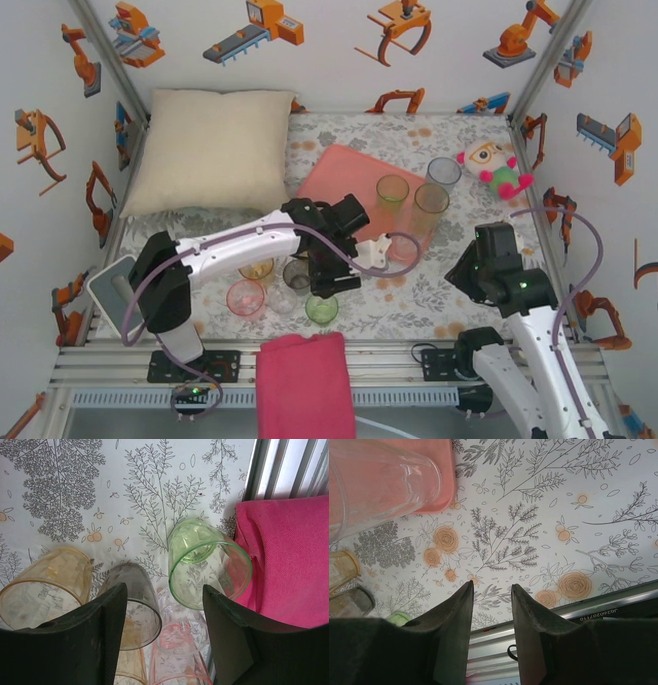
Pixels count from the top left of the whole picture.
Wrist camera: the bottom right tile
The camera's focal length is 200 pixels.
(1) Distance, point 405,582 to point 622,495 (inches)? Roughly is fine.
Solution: I'd say 13 inches.
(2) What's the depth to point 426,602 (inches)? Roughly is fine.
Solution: It's 13 inches away.
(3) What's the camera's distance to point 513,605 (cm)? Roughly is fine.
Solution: Depth: 12 centimeters.
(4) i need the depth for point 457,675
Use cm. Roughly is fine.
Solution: I'd say 9 centimeters.
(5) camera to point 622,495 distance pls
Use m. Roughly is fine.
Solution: About 0.20 meters.
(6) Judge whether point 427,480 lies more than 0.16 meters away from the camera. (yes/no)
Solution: Yes.
